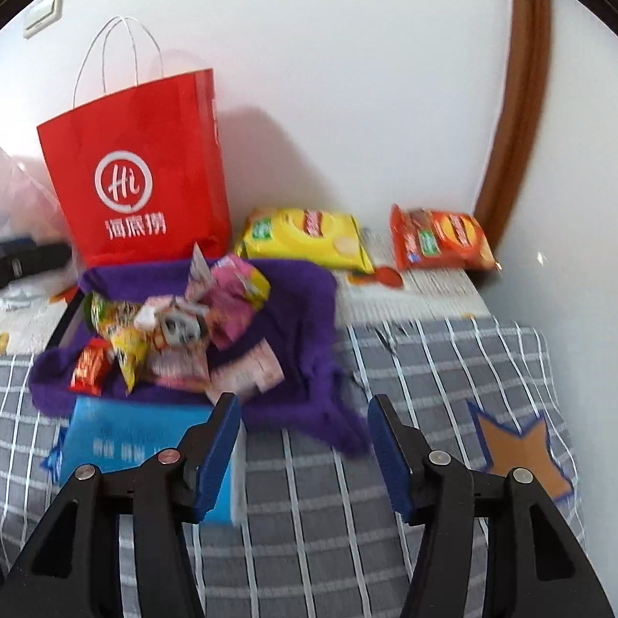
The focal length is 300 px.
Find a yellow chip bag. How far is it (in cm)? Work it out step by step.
Position in the image: (305, 236)
Opposite edges: (243, 228), (364, 245)
Apparent size = √((364 - 243)² + (245 - 228)²) = 122 px
True size ≈ 17.4 cm
Depth = focal length · true size / apparent size = 300 · 17.4 / 122 = 42.8 cm
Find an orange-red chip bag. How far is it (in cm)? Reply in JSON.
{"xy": [440, 238], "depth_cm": 42.0}
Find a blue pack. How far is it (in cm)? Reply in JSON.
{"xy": [140, 437], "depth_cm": 18.4}
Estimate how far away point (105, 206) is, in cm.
29.7
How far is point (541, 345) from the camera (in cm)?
34.0
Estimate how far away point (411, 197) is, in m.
0.470
